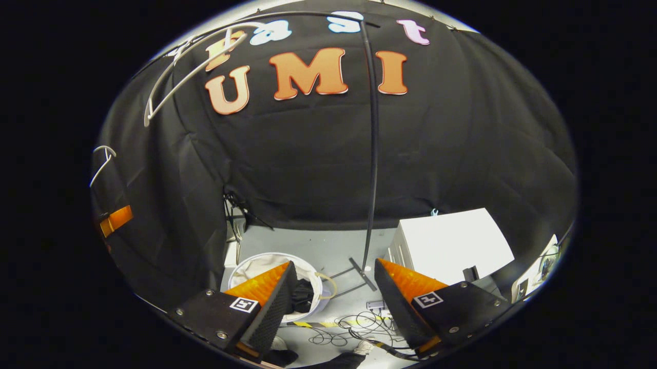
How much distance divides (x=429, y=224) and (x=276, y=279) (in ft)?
2.249

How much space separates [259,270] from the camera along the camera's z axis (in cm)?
70.8

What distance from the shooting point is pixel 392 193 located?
1.096 meters

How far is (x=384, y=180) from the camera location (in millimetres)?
1031

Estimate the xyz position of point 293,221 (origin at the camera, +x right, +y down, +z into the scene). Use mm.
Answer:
(-311, 320, 1332)

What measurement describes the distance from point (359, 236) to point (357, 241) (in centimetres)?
5.9

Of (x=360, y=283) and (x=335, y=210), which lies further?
(x=335, y=210)

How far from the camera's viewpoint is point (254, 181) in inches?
42.81

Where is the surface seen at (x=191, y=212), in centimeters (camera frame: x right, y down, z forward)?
(-97.0, 19.1, 81.6)

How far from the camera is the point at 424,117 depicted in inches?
29.39

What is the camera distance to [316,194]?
1137 mm

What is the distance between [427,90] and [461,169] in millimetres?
689

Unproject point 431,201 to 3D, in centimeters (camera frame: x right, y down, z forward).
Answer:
(80.0, 11.5, 111.1)

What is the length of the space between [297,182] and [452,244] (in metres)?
0.975

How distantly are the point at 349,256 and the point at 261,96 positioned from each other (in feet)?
4.454

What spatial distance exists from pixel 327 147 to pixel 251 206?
0.853m

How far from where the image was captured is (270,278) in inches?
4.14

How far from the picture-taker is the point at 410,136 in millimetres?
832

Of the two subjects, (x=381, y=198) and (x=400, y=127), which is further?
(x=381, y=198)

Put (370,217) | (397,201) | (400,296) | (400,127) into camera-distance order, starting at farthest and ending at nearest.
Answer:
(397,201), (400,127), (370,217), (400,296)

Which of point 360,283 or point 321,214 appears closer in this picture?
point 360,283

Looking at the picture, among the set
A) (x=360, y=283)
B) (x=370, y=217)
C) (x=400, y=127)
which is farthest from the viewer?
(x=360, y=283)

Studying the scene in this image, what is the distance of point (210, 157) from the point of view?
0.920 metres
